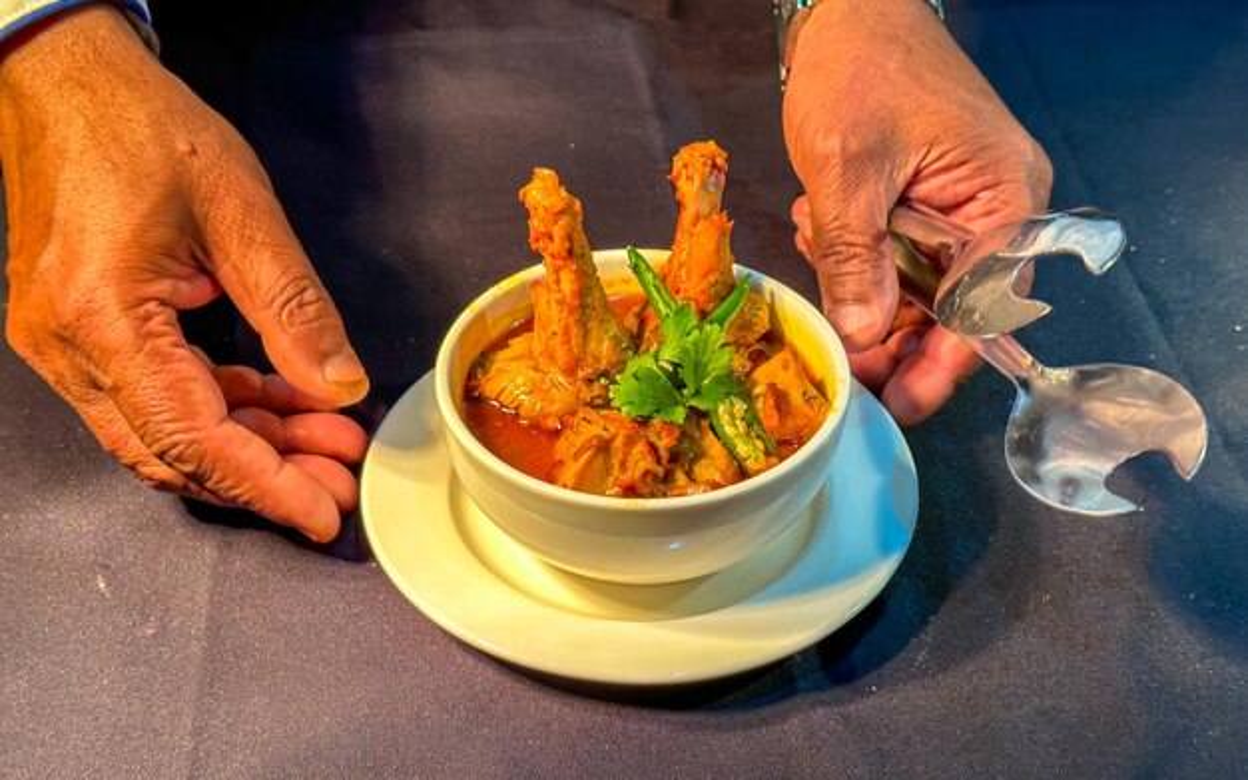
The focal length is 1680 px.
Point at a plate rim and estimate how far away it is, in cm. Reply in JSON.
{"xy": [601, 623], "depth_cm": 49.1}
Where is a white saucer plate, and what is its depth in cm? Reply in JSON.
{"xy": [636, 615], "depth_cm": 49.9}
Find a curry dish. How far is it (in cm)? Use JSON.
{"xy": [642, 358], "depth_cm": 51.4}
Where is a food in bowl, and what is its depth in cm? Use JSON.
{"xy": [630, 519], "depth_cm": 46.3}
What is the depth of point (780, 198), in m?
0.723
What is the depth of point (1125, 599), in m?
0.538
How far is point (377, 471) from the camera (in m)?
0.533
